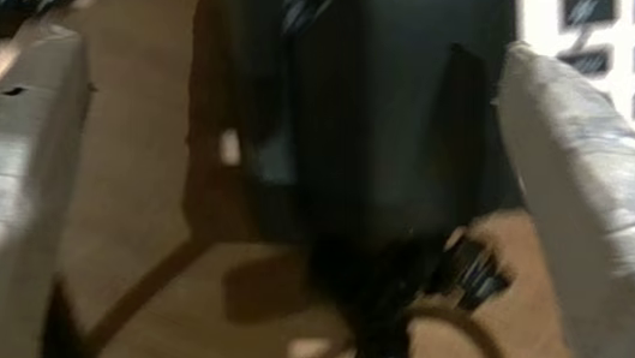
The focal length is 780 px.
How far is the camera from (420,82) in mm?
182

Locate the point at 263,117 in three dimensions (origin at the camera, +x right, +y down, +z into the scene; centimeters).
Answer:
(-1.3, -1.5, 18.6)

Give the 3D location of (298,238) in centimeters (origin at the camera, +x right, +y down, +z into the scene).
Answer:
(-0.5, 1.4, 19.9)

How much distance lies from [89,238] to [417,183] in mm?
94

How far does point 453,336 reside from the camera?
0.854 feet

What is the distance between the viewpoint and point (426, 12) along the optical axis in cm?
17.8

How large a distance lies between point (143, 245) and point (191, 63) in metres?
0.054

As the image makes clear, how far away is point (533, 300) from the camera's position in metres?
0.266

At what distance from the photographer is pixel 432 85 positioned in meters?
0.183

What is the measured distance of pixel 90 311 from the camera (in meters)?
0.225

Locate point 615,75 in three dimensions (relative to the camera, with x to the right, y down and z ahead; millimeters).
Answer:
(74, -27, 203)

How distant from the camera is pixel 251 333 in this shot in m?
0.240

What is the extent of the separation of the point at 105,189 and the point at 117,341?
0.047 m

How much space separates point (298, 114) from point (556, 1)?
0.222ft

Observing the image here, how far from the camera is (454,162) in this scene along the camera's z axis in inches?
7.47

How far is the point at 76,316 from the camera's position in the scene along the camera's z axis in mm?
224
